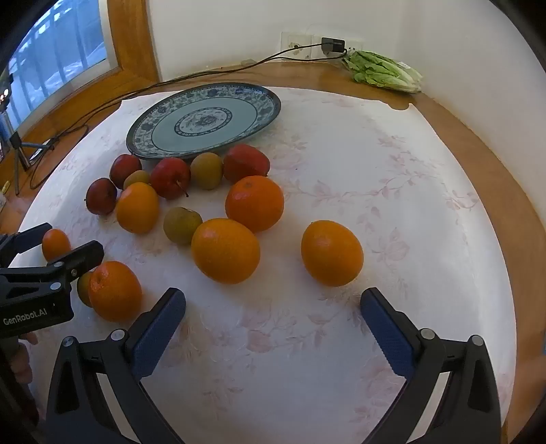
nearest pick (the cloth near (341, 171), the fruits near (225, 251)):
The fruits.
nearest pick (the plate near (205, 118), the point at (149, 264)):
The point at (149, 264).
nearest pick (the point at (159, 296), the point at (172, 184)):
The point at (159, 296).
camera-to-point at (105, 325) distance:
9.5 cm.
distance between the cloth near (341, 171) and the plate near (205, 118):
16.6 cm.
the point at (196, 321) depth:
10.4 cm.
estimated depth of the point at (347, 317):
10.6 cm.
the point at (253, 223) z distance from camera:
11.8 cm.
